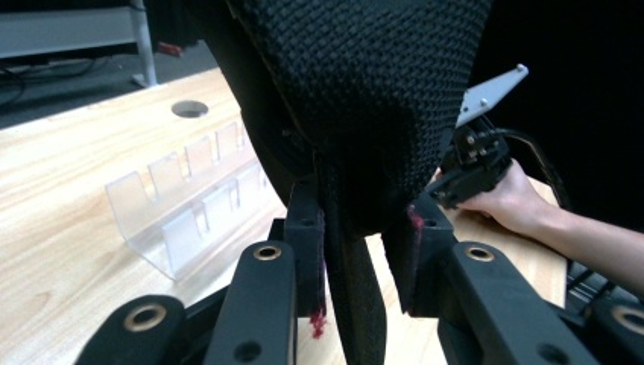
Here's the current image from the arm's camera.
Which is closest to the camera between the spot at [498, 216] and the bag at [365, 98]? bag at [365, 98]
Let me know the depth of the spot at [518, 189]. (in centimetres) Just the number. 37.0
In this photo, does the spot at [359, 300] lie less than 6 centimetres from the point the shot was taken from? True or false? False.
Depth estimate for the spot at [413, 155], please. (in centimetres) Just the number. 7.4
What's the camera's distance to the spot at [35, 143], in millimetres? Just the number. 365
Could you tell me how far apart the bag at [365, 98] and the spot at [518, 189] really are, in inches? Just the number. 14.7
